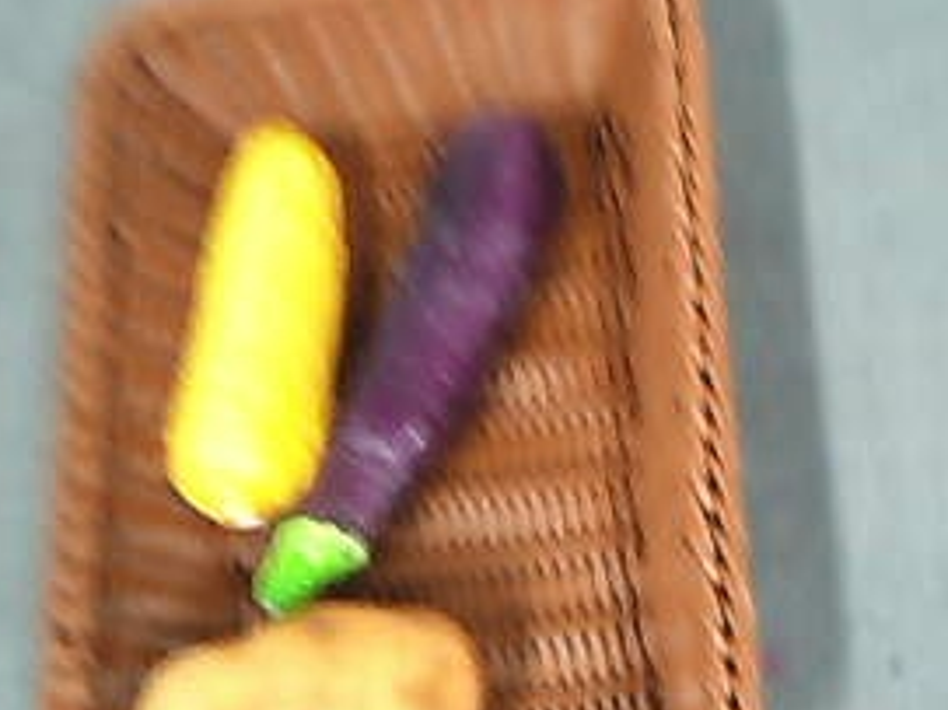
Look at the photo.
Measured across, the yellow corn cob comes to 4.4 centimetres.
The camera sees the eggplant located at column 498, row 194 at a depth of 47.9 centimetres.
